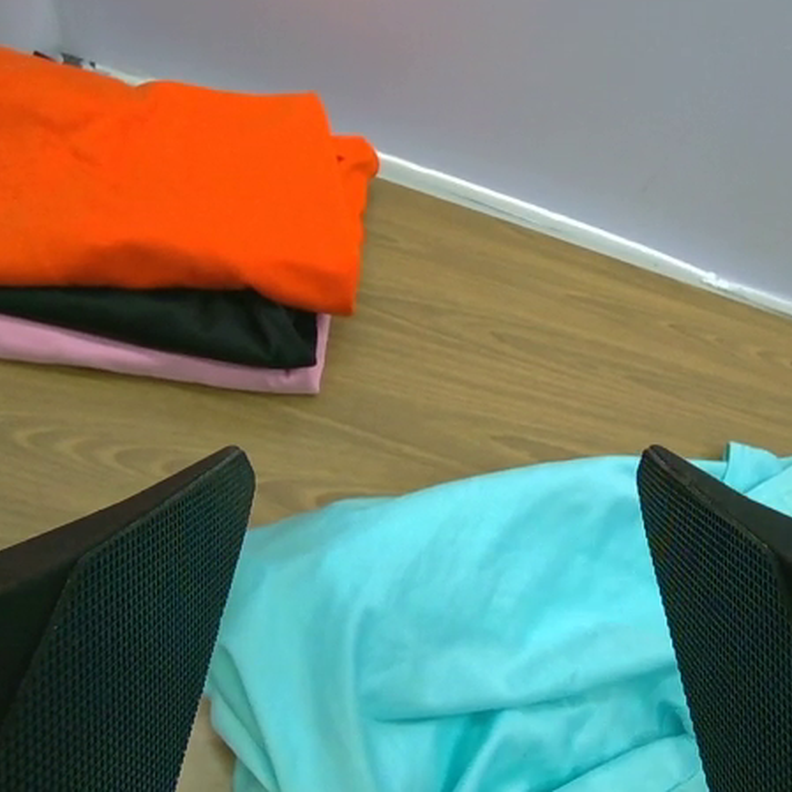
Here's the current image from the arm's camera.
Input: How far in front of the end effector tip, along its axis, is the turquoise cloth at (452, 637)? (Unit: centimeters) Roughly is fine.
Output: 3 centimeters
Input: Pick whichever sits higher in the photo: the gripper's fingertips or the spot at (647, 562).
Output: the gripper's fingertips
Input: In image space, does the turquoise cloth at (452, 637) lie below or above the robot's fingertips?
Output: below
